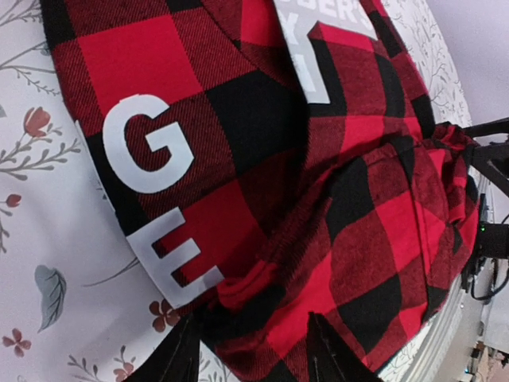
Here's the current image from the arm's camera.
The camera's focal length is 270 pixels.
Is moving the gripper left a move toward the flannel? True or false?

false

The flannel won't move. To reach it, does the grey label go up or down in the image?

down

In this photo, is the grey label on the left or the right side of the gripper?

right

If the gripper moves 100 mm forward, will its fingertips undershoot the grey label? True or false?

false

